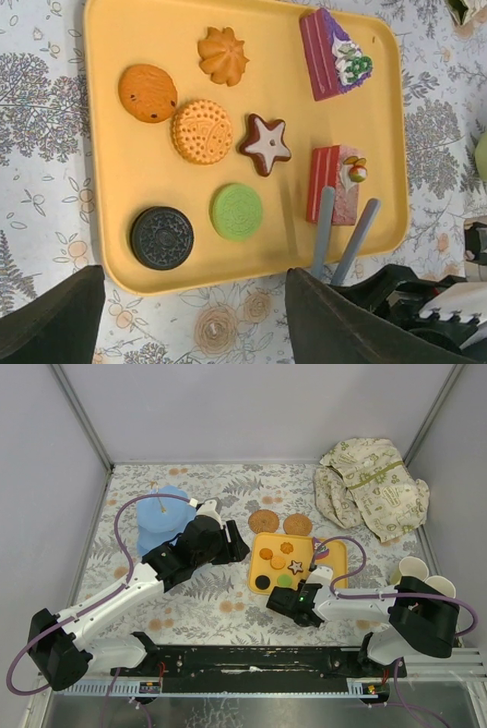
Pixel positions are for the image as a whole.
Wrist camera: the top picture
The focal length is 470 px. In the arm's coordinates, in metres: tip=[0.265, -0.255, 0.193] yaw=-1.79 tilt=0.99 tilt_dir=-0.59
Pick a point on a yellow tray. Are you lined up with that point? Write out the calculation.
Yellow tray: at (273, 24)
Spot straight below the gripper: (61, 246)
Gap right in the picture ≈ 0.169 m
Gap up in the picture ≈ 0.182 m
Picture right, in the arm's axes = (cos(yaw), sin(yaw)) = (cos(-1.79), sin(-1.79)) = (-0.217, -0.976)
Picture up, in the arm's axes = (-sin(yaw), cos(yaw)) = (0.976, -0.217)
Move = gap right · picture right + gap up · picture up = 0.169 · (-0.217, -0.976) + 0.182 · (0.976, -0.217) = (0.141, -0.204) m
Goal = tip + move = (0.265, -0.255) + (0.141, -0.204) = (0.406, -0.459) m
Distance to move = √(0.141² + (-0.204)²) = 0.248 m
Lined up (within 0.02 m)? 0.248 ≥ 0.02, so no
